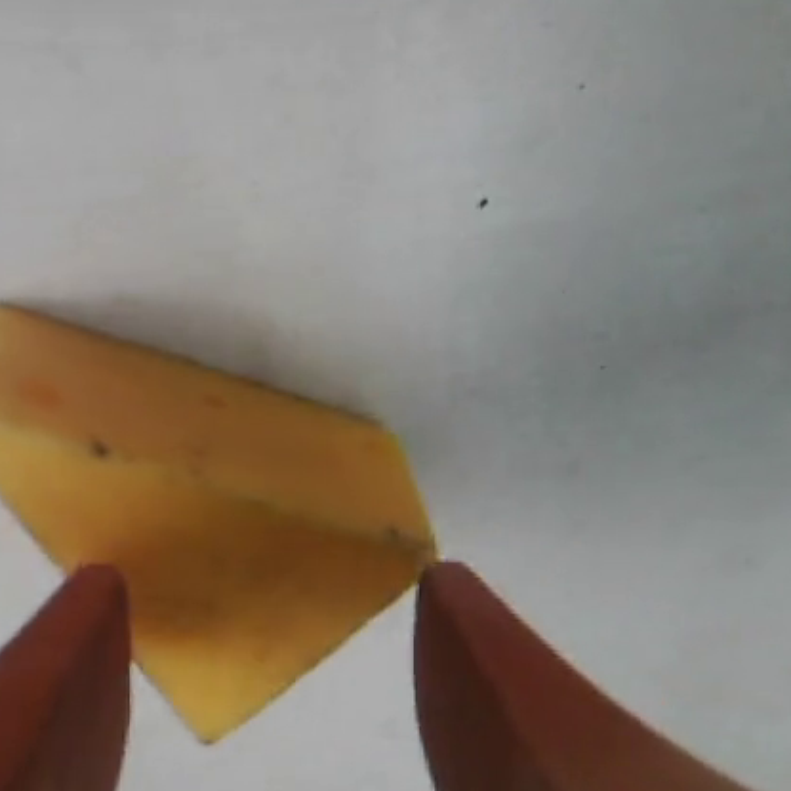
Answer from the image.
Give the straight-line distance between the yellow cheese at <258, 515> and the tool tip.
It measures 0.6 in.
